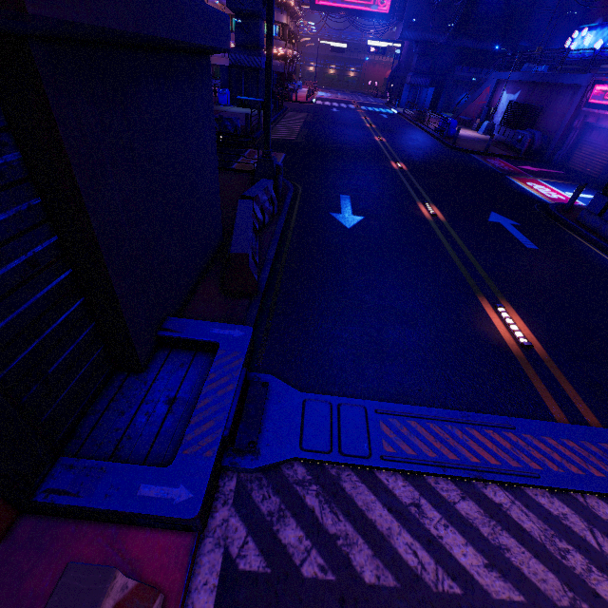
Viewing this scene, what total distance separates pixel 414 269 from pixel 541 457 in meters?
4.53

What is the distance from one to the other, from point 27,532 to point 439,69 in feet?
181

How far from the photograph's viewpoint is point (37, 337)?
276 centimetres

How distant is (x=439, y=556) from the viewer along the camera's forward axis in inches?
117

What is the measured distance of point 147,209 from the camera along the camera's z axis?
12.1 ft

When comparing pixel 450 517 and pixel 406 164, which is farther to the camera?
pixel 406 164

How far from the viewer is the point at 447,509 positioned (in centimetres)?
331

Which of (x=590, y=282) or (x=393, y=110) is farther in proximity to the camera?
(x=393, y=110)

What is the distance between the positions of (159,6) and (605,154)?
24230 millimetres

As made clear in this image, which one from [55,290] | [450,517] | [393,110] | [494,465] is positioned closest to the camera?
[55,290]

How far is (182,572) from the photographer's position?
260 cm

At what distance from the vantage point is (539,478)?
360cm

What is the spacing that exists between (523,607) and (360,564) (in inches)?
58.5

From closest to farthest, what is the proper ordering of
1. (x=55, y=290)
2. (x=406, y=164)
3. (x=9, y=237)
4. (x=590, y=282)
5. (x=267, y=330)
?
(x=9, y=237) → (x=55, y=290) → (x=267, y=330) → (x=590, y=282) → (x=406, y=164)

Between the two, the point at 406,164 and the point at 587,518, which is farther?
the point at 406,164

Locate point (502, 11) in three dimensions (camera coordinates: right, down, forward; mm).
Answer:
(22988, -33903, 35281)

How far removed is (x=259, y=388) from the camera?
13.4 ft

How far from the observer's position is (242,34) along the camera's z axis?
24438mm

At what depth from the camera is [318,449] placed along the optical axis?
3.60m

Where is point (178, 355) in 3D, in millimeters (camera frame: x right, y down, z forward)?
(-1795, 738, 4336)

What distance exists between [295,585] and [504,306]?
6.31 meters

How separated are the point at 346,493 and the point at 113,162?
4.18 metres

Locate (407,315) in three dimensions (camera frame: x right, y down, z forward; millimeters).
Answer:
(2007, 231, 5918)
